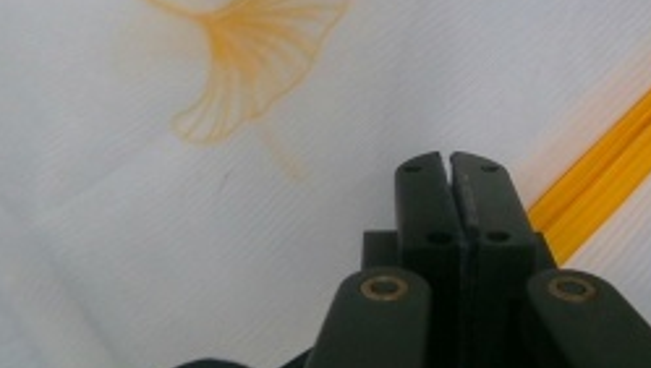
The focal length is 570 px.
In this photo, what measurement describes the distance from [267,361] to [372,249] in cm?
3.9

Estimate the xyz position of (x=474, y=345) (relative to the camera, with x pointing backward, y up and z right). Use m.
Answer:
(-0.076, -0.023, 0.021)

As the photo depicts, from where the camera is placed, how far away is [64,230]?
12.9 centimetres

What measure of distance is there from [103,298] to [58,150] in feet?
0.117

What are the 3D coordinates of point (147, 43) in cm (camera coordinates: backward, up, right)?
(-13.8, 3.2, -4.0)

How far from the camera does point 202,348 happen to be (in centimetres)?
11.4

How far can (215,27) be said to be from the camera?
13.6 centimetres

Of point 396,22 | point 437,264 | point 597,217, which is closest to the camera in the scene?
point 437,264

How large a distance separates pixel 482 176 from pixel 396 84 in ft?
0.132

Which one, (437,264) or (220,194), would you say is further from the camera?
(220,194)

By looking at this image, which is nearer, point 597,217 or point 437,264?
point 437,264

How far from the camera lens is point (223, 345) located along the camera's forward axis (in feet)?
0.374

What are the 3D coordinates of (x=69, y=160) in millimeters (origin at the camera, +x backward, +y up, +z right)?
(-133, 5, -55)

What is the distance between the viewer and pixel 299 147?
12.3 cm

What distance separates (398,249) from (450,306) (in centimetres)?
1.1

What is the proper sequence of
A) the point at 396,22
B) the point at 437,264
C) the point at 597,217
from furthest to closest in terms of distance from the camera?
the point at 396,22, the point at 597,217, the point at 437,264

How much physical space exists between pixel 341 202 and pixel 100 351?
5.7 cm

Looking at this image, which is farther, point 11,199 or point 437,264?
point 11,199

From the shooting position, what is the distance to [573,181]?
111 millimetres

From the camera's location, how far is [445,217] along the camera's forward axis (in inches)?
3.22

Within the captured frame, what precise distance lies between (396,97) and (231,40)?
40mm

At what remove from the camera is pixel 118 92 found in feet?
0.446

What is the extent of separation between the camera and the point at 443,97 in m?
0.121
